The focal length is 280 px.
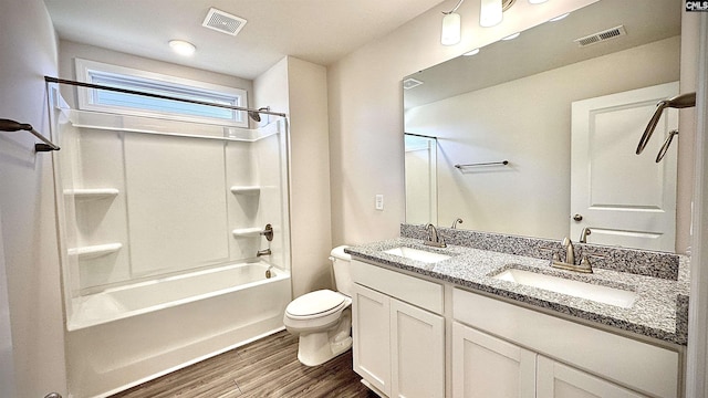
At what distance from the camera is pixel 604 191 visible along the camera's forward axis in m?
1.25

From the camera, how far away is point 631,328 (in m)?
0.78

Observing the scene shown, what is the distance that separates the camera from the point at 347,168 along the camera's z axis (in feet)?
8.40

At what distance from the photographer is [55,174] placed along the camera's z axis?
1750 millimetres

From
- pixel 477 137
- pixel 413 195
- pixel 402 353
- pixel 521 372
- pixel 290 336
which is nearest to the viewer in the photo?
pixel 521 372

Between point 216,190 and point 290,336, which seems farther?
point 216,190

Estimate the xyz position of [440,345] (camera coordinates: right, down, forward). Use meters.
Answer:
(0.39, 0.66, 1.26)

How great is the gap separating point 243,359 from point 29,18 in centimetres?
234

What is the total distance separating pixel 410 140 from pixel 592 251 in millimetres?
1206

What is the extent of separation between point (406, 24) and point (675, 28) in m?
1.39

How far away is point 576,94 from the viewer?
4.35ft

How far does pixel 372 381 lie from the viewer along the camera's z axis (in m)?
1.63

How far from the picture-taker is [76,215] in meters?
2.26

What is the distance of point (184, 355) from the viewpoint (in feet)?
6.71

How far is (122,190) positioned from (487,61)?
2.98m

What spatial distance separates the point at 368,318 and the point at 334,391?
0.56 metres

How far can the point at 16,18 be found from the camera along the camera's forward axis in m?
1.19

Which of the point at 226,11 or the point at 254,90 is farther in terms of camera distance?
the point at 254,90

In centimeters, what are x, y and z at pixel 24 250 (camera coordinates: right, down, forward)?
(-143, 22, 122)

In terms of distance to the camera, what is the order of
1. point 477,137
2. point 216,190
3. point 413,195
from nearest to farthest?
point 477,137, point 413,195, point 216,190

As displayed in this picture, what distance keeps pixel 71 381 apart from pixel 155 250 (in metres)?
1.10

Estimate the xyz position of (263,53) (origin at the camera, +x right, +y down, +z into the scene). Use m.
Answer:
(-0.79, -1.27, 2.45)
